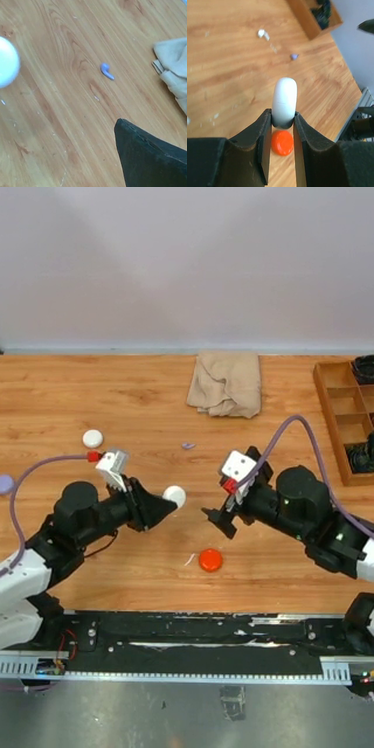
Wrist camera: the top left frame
For this image, determine the depth of the spot at pixel (123, 155). Roughly is fine. -> 141 mm
Does the spot at pixel (147, 32) appear deeper in the image than the purple earbud at (106, 71)? -> yes
Tell me the distance from the viewpoint to the spot at pixel (177, 42). Roughly is fine. -> 511 mm
depth of the spot at pixel (137, 47)
Roughly is fine. -> 488 mm
Is distance camera to the spot at pixel (53, 114) smaller than 200 mm? -> no
